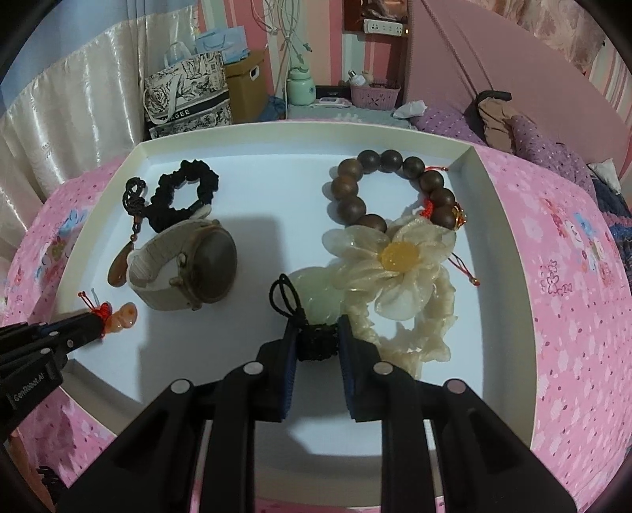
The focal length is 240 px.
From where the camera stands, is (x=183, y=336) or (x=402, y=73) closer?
(x=183, y=336)

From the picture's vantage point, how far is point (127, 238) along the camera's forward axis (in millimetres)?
167

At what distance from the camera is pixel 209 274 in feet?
0.39

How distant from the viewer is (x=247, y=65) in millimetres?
595

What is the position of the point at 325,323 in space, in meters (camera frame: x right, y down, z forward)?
(0.004, 0.032, 0.117)

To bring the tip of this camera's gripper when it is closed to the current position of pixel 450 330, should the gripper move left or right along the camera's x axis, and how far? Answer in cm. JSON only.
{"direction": "right", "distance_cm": 8.0}

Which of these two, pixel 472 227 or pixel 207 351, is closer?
pixel 207 351

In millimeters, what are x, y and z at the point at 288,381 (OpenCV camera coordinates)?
(-10, 43, 78)

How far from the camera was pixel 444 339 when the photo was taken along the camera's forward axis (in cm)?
12.5

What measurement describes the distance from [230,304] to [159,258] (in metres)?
0.07

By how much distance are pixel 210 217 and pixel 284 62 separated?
0.95 metres

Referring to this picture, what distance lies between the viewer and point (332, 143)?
18.7 cm

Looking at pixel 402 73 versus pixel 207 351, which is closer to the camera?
pixel 207 351

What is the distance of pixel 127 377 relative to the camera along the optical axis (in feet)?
0.38

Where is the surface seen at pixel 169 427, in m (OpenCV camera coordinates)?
(-0.040, 0.045, 0.045)

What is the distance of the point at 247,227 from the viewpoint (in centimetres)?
16.6

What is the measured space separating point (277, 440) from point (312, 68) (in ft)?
3.57

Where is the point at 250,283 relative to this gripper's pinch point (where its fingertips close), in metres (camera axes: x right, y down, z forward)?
(-0.042, -0.022, 0.017)

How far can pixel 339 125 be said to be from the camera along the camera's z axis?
0.17 metres

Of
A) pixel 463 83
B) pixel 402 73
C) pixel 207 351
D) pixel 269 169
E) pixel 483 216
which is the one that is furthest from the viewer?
pixel 402 73

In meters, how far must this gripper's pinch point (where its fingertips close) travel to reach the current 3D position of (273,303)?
0.03

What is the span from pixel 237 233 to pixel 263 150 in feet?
0.28

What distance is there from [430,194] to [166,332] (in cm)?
21.1

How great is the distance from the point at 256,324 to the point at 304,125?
0.15 metres

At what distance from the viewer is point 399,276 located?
0.11m

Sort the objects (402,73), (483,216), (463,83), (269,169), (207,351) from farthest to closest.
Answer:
1. (402,73)
2. (463,83)
3. (269,169)
4. (483,216)
5. (207,351)

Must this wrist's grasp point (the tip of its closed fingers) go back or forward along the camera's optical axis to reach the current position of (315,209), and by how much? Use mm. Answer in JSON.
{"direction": "forward", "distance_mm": 41}
